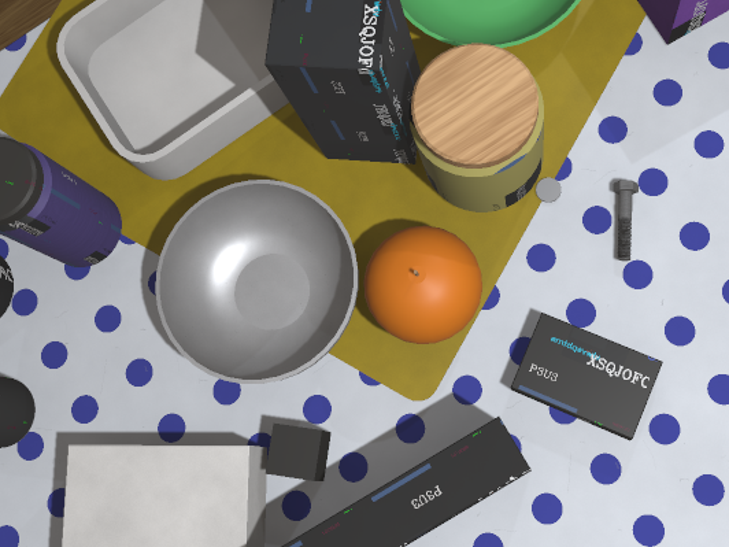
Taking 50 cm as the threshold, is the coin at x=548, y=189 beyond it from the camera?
yes

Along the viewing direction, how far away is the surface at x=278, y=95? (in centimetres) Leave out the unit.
83.0

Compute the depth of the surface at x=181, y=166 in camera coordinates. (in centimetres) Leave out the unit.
83.8

